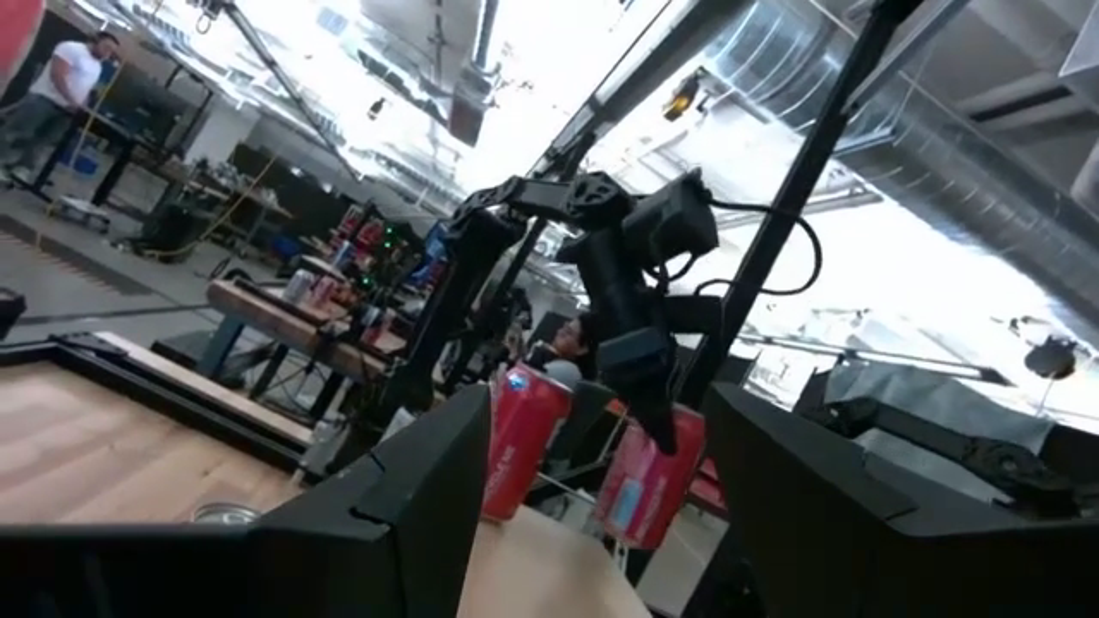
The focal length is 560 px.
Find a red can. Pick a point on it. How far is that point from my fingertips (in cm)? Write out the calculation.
Where the fingertips would meet: pixel (605, 411), depth ~ 11.0 cm
Red can: pixel (646, 483), depth ~ 46.5 cm
Forward = object depth - fingertip depth = 46.5 - 11.0 = 35.5 cm
Right of the fingertips ~ 6.8 cm
Down from the fingertips ~ 12.3 cm
Straight-line distance = sqrt(forward**2 + right**2 + down**2) = sqrt(35.5**2 + 6.8**2 + 12.3**2) = 38.2 cm
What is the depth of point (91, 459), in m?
0.509
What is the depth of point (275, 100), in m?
5.202
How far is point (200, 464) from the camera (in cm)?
59.8
